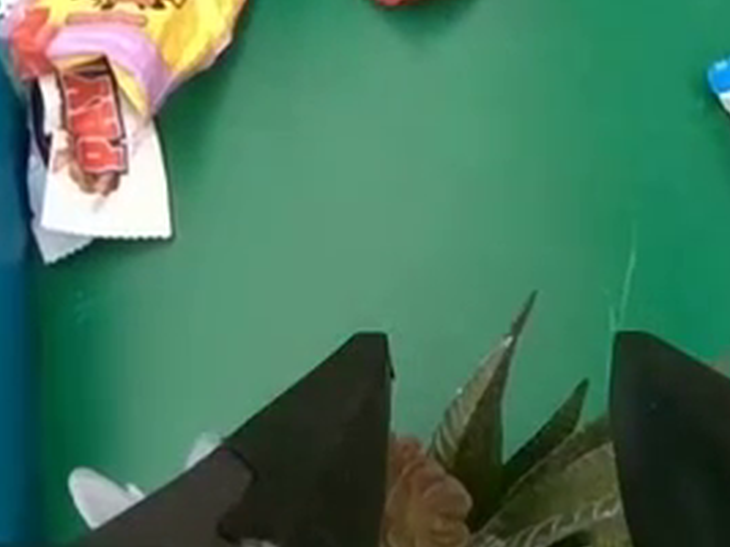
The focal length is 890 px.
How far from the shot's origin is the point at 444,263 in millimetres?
284

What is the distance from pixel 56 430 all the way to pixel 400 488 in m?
0.14

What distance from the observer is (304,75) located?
304 mm

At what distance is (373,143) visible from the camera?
296 millimetres

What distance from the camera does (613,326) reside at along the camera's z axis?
277mm

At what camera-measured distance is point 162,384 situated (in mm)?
274

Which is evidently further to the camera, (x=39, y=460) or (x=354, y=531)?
(x=39, y=460)

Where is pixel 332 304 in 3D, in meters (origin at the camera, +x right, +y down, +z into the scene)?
(-0.010, 0.010, 0.280)

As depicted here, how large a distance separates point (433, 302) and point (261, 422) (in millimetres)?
202

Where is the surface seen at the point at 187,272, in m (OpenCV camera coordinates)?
(-0.056, -0.001, 0.284)

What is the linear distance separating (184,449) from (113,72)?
0.12m

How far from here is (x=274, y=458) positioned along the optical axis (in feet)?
0.24

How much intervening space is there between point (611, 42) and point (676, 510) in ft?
0.83

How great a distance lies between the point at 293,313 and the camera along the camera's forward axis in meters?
0.28

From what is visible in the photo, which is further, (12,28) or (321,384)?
(12,28)

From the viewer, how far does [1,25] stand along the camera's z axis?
275mm
